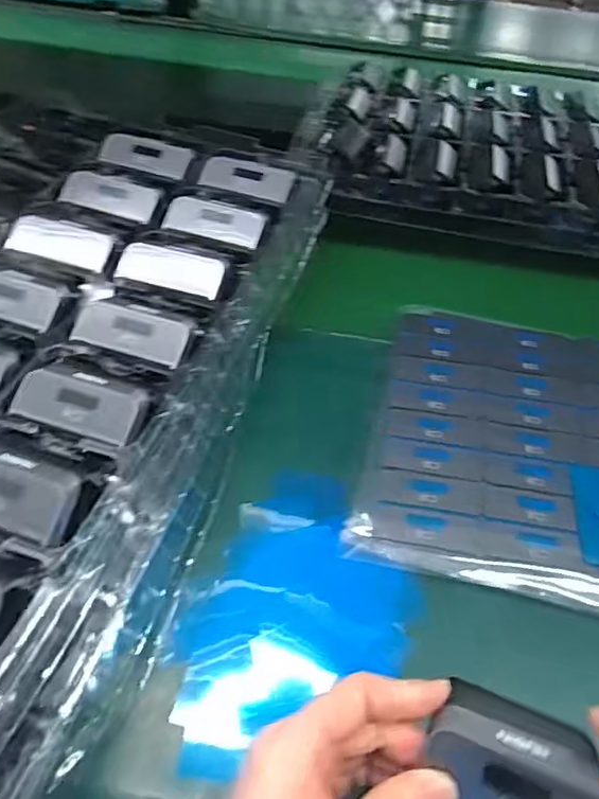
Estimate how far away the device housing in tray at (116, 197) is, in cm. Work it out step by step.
Endpoints: (64, 181), (157, 208)
Real size ~ 7.5 cm
Size in pixels = sqrt((157 - 64)**2 + (208 - 181)**2) = 97 px
Focal length ~ 600 px
Distance = focal length * real size / size in pixels = 600 * 7.5 / 97 = 46.4 cm
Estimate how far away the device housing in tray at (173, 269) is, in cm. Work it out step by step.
Endpoints: (119, 258), (229, 285)
Real size ~ 8.1 cm
Size in pixels = sqrt((229 - 119)**2 + (285 - 258)**2) = 113 px
Distance = focal length * real size / size in pixels = 600 * 8.1 / 113 = 43.0 cm
